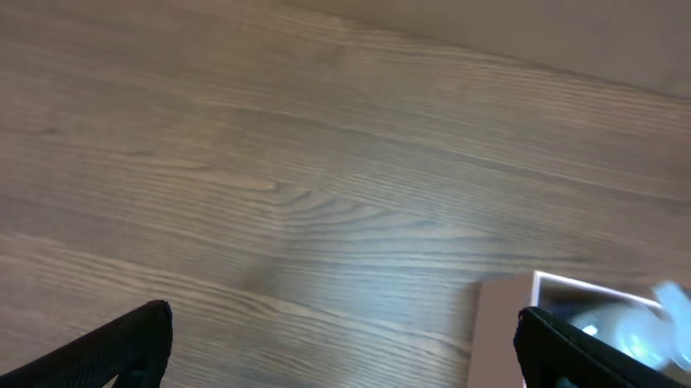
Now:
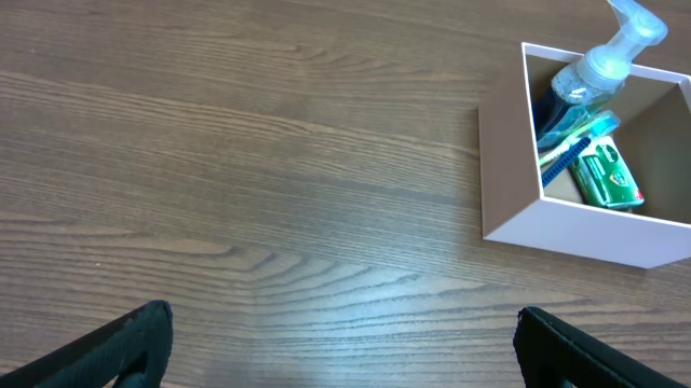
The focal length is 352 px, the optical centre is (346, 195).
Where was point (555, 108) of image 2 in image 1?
hidden
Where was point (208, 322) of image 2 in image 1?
out of view
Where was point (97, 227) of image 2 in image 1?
out of view
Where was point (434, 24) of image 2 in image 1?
[448, 147]
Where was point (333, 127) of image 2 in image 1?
[305, 308]
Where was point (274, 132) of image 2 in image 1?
[238, 312]
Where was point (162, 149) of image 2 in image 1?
hidden
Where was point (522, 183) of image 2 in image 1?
out of view
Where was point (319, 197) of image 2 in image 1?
out of view
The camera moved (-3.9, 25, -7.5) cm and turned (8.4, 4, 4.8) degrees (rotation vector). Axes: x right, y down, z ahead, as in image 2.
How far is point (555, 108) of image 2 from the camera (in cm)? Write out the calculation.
Same point in image 1: hidden, so can't triangulate
Depth ≈ 35.7 cm
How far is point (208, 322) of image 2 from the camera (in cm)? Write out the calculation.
Same point in image 1: out of view, so can't triangulate
Depth ≈ 30.3 cm
